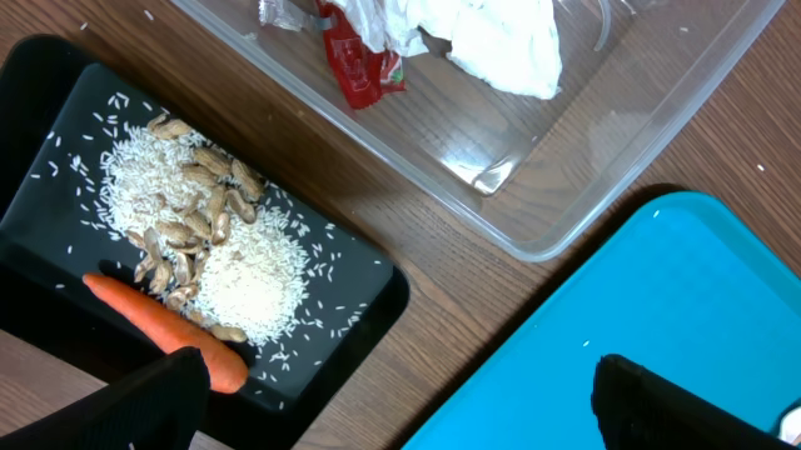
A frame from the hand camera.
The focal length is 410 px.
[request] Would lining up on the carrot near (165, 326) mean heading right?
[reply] No
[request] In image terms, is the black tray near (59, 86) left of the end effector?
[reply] Yes
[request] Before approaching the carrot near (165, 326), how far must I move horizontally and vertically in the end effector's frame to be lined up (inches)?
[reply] 6.7 inches to the left and 4.8 inches down
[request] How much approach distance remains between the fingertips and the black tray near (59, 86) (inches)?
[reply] 7.8 inches
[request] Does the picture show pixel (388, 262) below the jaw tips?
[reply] No
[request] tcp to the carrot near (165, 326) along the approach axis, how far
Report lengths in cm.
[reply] 15.9 centimeters
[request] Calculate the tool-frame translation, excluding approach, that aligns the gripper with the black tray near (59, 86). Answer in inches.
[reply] 8.6 inches to the left and 1.5 inches up
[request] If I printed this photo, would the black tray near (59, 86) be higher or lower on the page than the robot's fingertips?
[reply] Higher
